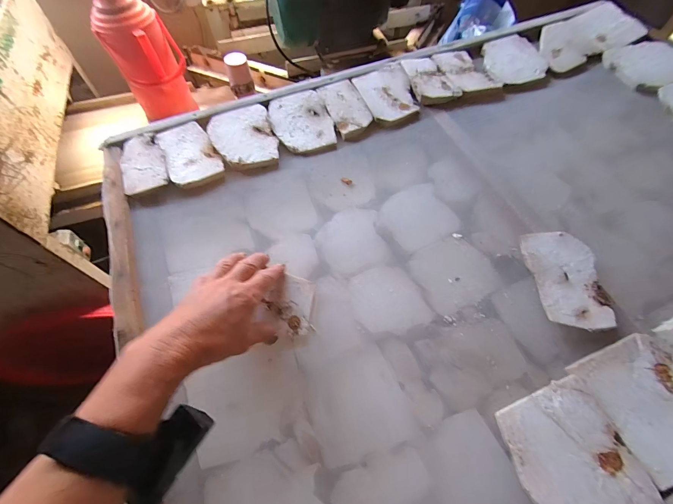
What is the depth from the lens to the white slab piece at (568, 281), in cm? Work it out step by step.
Opposite edges: (550, 231), (586, 330)
Actual span across the line of sight ≈ 11.9 cm
Span in the image = √((586 - 550)² + (330 - 231)²) = 105 px
Focal length ≈ 300 px
Distance = focal length × actual span / span in the image = 300 × 11.9 / 105 = 34.0 cm
